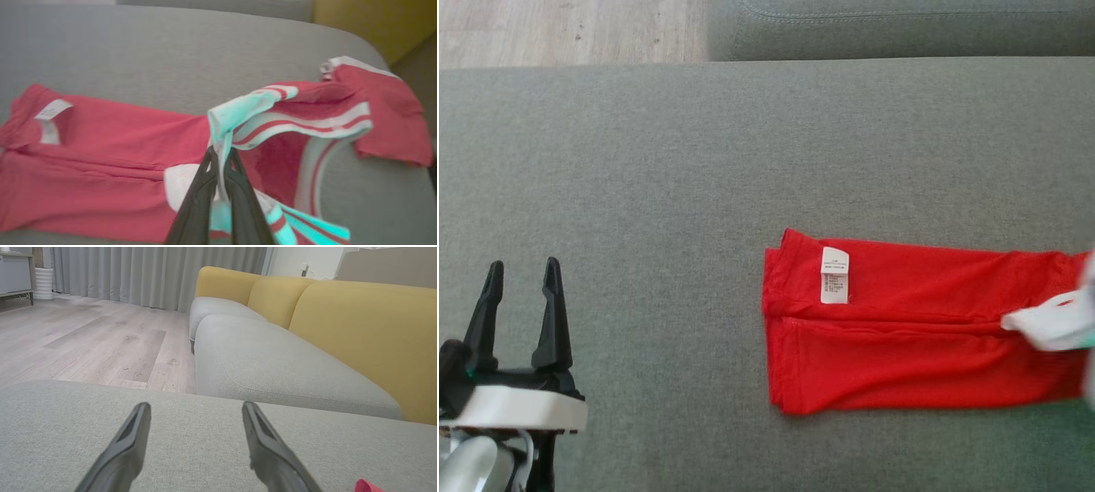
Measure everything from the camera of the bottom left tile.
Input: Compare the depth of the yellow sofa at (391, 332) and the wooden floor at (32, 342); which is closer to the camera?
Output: The yellow sofa
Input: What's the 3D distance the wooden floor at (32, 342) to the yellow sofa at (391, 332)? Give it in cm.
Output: Around 192.1 centimeters
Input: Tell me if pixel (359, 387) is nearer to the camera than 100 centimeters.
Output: Yes
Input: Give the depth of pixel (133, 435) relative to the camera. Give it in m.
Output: Around 0.079 meters
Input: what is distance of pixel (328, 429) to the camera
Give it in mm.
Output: Around 397 millimeters
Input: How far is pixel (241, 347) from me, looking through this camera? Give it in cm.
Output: Around 87.0 centimeters
